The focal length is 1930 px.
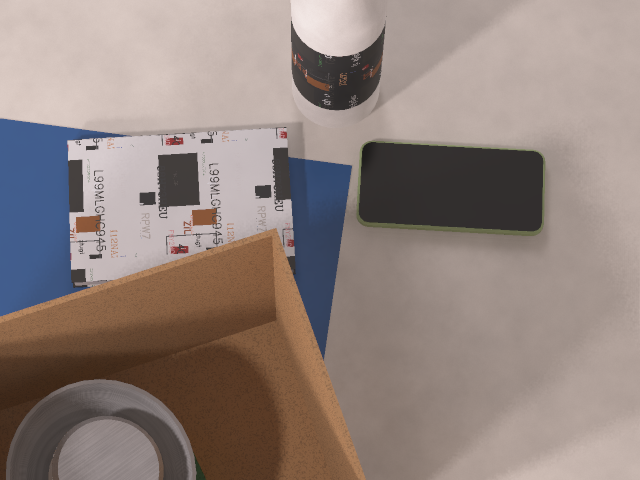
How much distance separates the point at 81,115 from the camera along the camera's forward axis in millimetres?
1666

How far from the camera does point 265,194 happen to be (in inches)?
64.08

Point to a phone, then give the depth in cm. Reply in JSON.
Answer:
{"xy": [451, 188], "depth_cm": 163.8}

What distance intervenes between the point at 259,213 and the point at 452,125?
0.187m

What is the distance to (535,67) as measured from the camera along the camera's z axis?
1.684m

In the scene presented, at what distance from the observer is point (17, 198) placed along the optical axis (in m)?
1.640

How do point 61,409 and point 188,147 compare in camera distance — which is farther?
point 188,147

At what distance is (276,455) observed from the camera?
61.70 inches

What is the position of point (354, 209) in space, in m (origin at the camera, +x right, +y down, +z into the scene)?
(0.029, -0.026, 1.640)

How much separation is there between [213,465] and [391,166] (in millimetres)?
297

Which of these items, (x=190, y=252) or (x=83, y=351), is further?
(x=190, y=252)

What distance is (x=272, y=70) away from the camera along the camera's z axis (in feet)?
5.516

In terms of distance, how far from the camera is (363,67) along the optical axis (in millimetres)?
1557

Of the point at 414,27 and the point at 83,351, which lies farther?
the point at 414,27

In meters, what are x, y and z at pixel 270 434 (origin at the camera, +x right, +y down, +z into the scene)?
(-0.040, 0.159, 1.573)

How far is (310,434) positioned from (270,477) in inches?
1.89

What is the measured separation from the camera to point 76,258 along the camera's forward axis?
1.608 meters

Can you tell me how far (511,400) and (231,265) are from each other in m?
0.295
